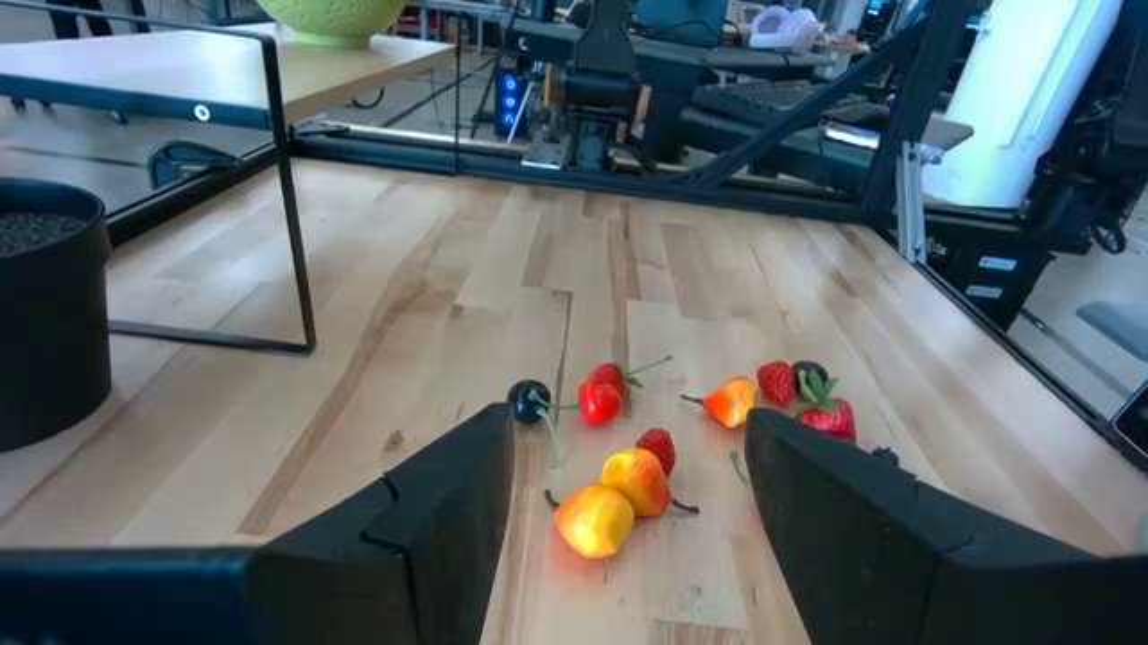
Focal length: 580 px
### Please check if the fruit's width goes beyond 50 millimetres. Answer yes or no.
no

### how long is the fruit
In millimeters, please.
38

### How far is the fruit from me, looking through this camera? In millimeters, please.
274

